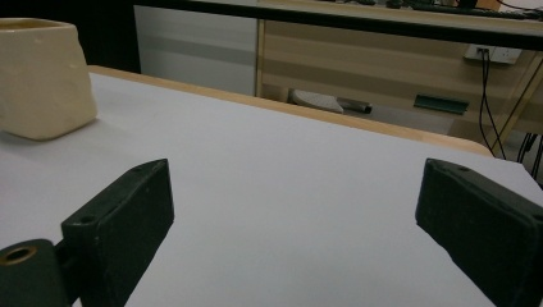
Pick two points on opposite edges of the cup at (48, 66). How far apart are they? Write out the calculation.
Real size: about 12.8 cm
Opposite edges: (48, 21), (48, 138)
Apparent size = 138 - 21 = 117 px
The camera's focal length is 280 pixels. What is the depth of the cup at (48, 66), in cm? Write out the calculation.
Depth = focal length * real size / apparent size = 280 * 12.8 / 117 = 30.6 cm
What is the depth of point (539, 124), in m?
1.162
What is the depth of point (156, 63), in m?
1.691
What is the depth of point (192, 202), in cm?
22.9
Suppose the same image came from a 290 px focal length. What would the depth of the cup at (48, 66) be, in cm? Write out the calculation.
Depth = focal length * real size / apparent size = 290 * 12.8 / 117 = 31.7 cm
